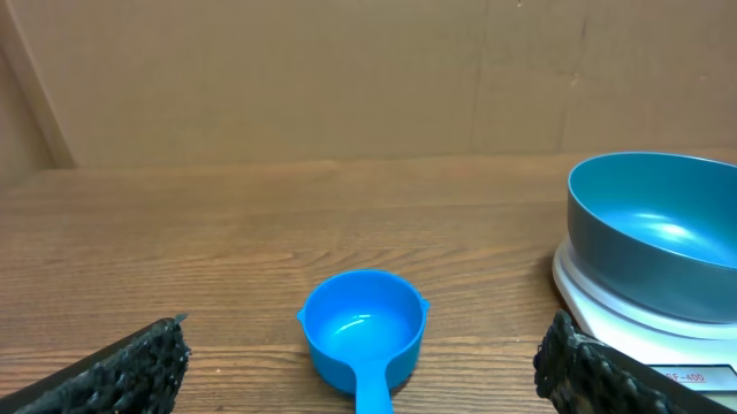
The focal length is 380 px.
Query: you're the gripper. is the small bright-blue plastic scoop at pixel <362, 315> less than 100 millimetres from your fingertips? (Y/N)
Result: N.
Query: Determine how far the end effector tips are from the scale at pixel <686, 349>. A rough figure will do. Spell it out.
Result: Two hundred seventy-eight millimetres.
